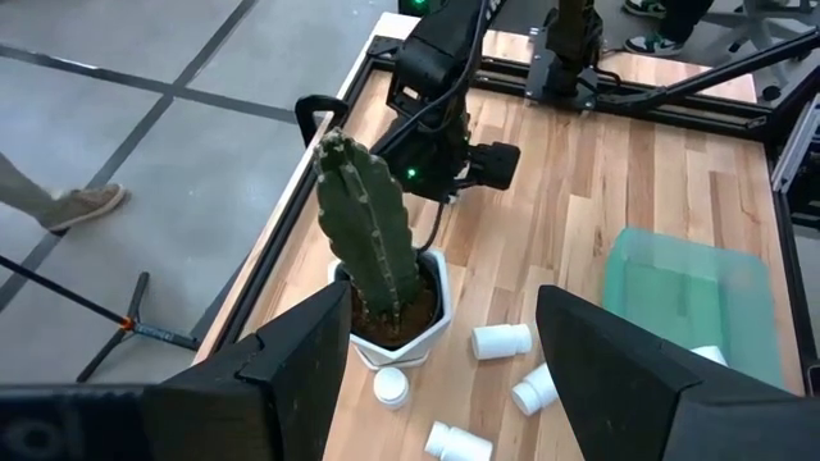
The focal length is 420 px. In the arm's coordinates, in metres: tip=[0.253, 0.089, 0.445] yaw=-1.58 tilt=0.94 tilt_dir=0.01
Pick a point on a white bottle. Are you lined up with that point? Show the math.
White bottle: at (500, 339)
Where the gripper would land if it went straight down: below the image
Gap right in the image ≈ 0.085 m
Gap up in the image ≈ 0.135 m
Image right, in the arm's axes = (cos(yaw), sin(yaw)) = (cos(-1.58), sin(-1.58)) = (-0.009, -1.000)
Image up, in the arm's axes = (-sin(yaw), cos(yaw)) = (1.000, -0.009)
Move = gap right · image right + gap up · image up = 0.085 · (-0.009, -1.000) + 0.135 · (1.000, -0.009) = (0.134, -0.086) m
Target = tip + move = (0.253, 0.089) + (0.134, -0.086) = (0.387, 0.003) m
Distance to move = √(0.134² + (-0.086)²) = 0.159 m
Lined up (within 0.02 m)? 0.159 ≥ 0.02, so no
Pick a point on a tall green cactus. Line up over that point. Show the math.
Tall green cactus: at (363, 213)
Where the gripper would land if it went straight down: below the image
Gap right in the image ≈ -0.050 m
Gap up in the image ≈ 0.135 m
Image right, in the arm's axes = (cos(yaw), sin(yaw)) = (cos(-1.58), sin(-1.58)) = (-0.009, -1.000)
Image up, in the arm's axes = (-sin(yaw), cos(yaw)) = (1.000, -0.009)
Move = gap right · image right + gap up · image up = -0.050 · (-0.009, -1.000) + 0.135 · (1.000, -0.009) = (0.135, 0.049) m
Target = tip + move = (0.253, 0.089) + (0.135, 0.049) = (0.388, 0.138) m
Distance to move = √(0.135² + 0.049²) = 0.144 m
Lined up to begin with (within 0.02 m)? 0.144 ≥ 0.02, so no
